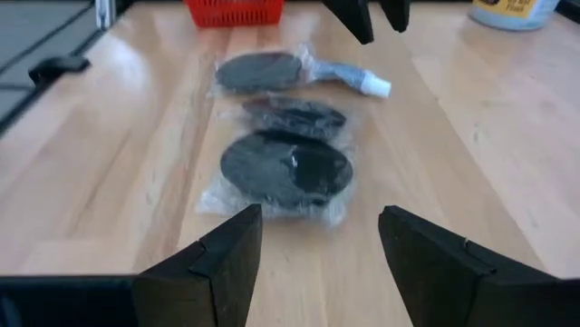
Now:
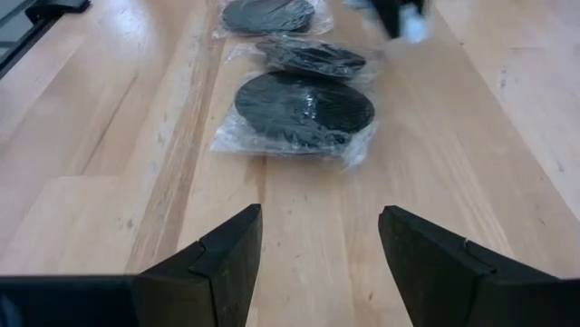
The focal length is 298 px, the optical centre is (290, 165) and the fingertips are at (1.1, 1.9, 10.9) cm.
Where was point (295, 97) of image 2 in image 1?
[278, 157]
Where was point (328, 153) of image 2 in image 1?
[308, 213]
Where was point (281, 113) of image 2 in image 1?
[264, 173]
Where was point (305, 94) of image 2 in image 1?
[288, 154]
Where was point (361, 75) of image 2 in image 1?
[341, 134]
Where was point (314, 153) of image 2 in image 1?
[295, 214]
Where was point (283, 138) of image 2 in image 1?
[265, 199]
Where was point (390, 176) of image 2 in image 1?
[369, 234]
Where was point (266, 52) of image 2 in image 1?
[252, 112]
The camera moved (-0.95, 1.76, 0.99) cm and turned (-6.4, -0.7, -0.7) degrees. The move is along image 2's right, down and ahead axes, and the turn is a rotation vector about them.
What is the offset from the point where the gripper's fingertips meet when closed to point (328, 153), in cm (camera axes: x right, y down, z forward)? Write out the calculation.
Match in image 1: (308, 213)
Lens distortion: small
With the camera's turn undone = (308, 213) rotated by (6.4, 0.7, 0.7) degrees = (311, 180)
Disparity in y = 180 - 153 = 27 px
Pixels from centre = 180 - 165 = 15 px
Depth = (focal length * move down - pixels from centre * move ahead) / disparity = (298 * 1.76 - 15 * 0.99) / 27 = (524.48 - 14.85) / 27 = 509.63 / 27 = 18.9 cm
Right of the camera = (x - centre x) * depth / focal length = (328 - 290) * 18.9 / 298 = 2.4 cm
Down from the camera = (y - centre y) * depth / focal length = (153 - 165) * 18.9 / 298 = -0.8 cm
Offset = (right, down, depth) - fingertips = (2.4, -0.8, 18.9) - (1.1, 1.9, 10.9) = (1.3, -2.7, 8.0) cm
Would closing now pinch that exact spot? no
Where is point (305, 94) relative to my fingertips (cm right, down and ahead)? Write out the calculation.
Match in image 1: (288, 154)
Lens distortion: small
With the camera's turn undone = (288, 154) rotated by (6.4, 0.7, 0.7) degrees = (292, 120)
Disparity in y = 120 - 94 = 26 px
Pixels from centre = 120 - 165 = -45 px
Depth = (focal length * move down - pixels from centre * move ahead) / disparity = (298 * 1.76 - (-45) * 0.99) / 26 = (524.48 - (-44.55)) / 26 = 569.03 / 26 = 21.9 cm
Right of the camera = (x - centre x) * depth / focal length = (305 - 290) * 21.9 / 298 = 1.1 cm
Down from the camera = (y - centre y) * depth / focal length = (94 - 165) * 21.9 / 298 = -5.2 cm
Offset = (right, down, depth) - fingertips = (1.1, -5.2, 21.9) - (1.1, 1.9, 10.9) = (0.0, -7.1, 11.0) cm
Would closing now pinch that exact spot? no
